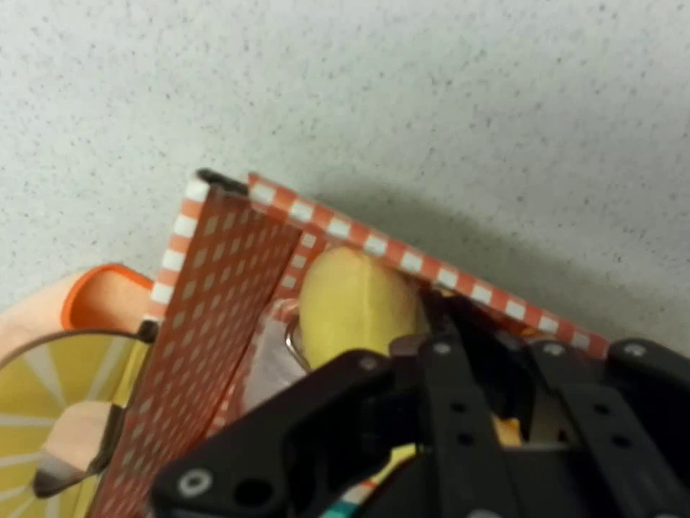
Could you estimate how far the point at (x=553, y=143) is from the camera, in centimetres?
Approx. 20.9 centimetres

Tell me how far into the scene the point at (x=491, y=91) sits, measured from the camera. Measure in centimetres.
Approx. 20.1 centimetres

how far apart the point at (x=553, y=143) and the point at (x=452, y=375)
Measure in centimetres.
Approx. 13.4 centimetres

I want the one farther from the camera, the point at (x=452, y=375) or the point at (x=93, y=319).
The point at (x=93, y=319)

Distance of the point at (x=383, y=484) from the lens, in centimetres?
Approx. 8.9 centimetres

